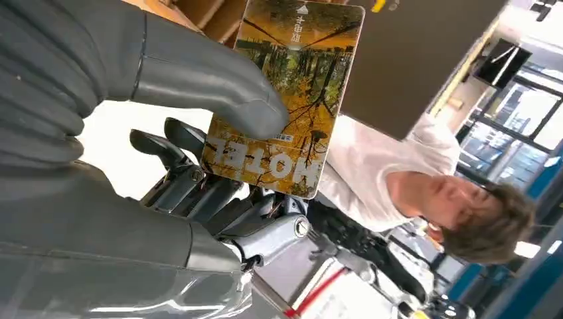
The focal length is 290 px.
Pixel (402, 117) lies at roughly 31 cm from the camera.
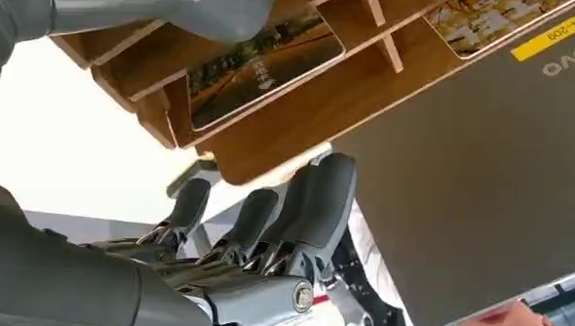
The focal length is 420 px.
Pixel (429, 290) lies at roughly 25 cm from the camera.
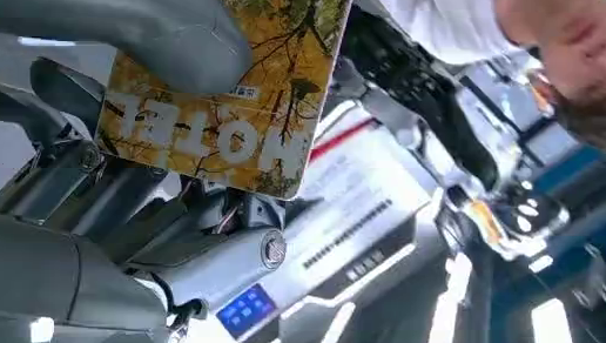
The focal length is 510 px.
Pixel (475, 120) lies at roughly 202 cm from the camera.
